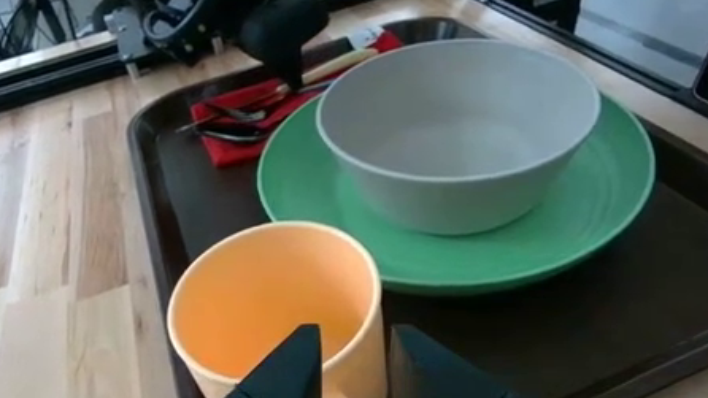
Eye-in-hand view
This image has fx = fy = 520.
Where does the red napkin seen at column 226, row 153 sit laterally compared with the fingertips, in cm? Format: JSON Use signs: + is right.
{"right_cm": -9.1}
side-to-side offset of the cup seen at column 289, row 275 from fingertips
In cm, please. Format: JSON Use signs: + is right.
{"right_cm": -2.4}
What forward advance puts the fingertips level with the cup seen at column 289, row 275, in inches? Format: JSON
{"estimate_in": 5.4}
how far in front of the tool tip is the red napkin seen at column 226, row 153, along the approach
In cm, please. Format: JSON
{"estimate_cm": 36.0}
